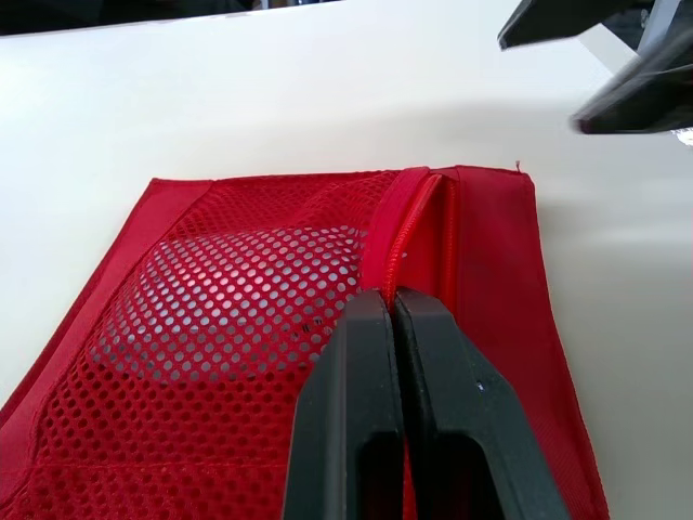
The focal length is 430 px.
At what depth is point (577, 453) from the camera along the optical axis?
11.4 centimetres

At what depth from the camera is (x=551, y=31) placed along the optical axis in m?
0.16

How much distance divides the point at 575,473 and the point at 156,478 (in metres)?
0.11

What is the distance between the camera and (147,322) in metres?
0.13

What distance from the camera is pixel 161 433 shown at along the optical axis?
0.373 feet

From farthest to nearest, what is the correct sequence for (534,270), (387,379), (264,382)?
1. (534,270)
2. (264,382)
3. (387,379)

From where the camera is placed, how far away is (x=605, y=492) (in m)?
0.11

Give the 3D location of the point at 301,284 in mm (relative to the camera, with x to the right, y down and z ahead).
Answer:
(-14, 6, 127)

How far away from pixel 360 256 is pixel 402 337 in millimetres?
52

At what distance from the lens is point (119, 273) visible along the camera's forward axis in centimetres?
18.0

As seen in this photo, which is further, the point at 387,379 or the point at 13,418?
the point at 13,418

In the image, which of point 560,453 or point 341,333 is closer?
point 341,333

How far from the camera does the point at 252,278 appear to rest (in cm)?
13.2

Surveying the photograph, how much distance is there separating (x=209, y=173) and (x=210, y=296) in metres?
0.12

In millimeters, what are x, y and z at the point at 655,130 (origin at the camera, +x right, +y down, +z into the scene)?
(80, -35, 110)

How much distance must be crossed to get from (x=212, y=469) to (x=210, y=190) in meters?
0.14

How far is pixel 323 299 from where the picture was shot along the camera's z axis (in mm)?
121
